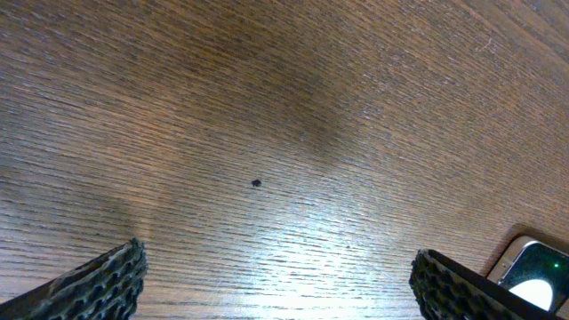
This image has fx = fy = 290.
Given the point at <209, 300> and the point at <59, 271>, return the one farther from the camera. The point at <209, 300>
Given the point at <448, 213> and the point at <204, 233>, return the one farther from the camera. The point at <448, 213>
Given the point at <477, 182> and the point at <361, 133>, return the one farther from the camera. The point at <477, 182>
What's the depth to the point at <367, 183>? 12.4 centimetres
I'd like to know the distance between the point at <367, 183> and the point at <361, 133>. 2.3 centimetres
